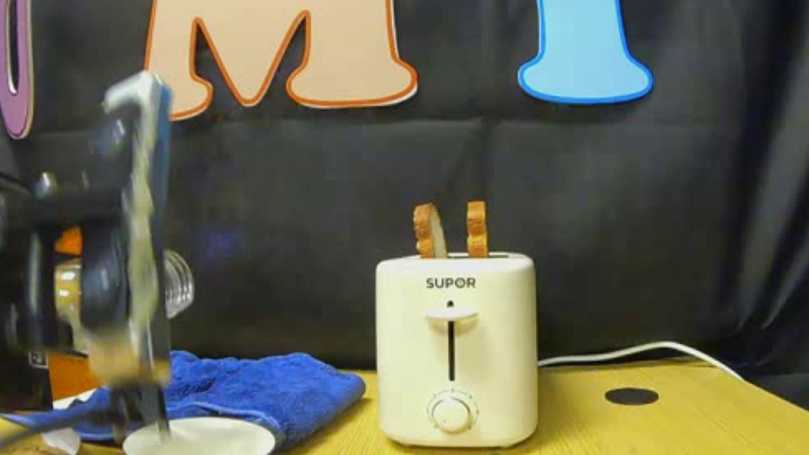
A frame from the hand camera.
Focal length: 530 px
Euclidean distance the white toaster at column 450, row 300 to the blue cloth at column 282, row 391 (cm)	17.9
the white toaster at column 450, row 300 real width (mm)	122
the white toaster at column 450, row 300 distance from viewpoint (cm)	38.1
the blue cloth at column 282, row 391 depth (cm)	41.7
